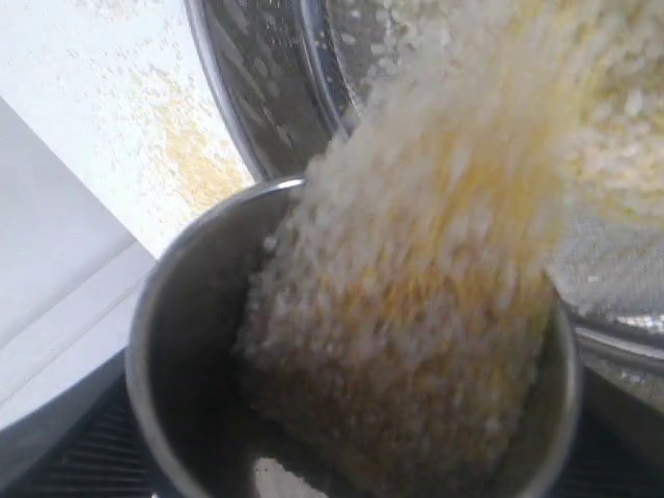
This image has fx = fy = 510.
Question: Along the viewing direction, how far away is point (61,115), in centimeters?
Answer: Approx. 40.8 cm

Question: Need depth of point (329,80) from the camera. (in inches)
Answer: Approx. 7.2 in

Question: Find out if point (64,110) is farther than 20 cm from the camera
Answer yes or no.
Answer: Yes

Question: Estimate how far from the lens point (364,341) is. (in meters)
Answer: Approx. 0.084 m

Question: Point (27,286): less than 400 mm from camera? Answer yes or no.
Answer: No

